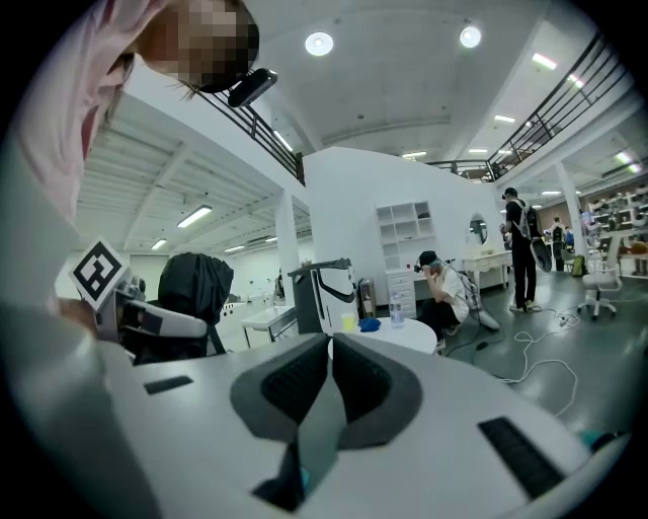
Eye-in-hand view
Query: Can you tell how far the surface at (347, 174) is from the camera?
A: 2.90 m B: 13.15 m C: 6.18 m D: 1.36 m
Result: A
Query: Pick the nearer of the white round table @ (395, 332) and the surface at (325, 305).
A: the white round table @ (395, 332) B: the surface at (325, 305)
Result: A
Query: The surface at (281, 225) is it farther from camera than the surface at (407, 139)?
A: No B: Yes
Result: A
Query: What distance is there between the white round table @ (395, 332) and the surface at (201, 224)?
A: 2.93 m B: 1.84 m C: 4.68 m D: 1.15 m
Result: C
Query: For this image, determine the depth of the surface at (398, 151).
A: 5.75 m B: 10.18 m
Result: A
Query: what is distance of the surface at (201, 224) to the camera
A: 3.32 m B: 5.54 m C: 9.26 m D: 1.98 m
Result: A
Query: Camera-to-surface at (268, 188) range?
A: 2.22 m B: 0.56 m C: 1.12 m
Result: A
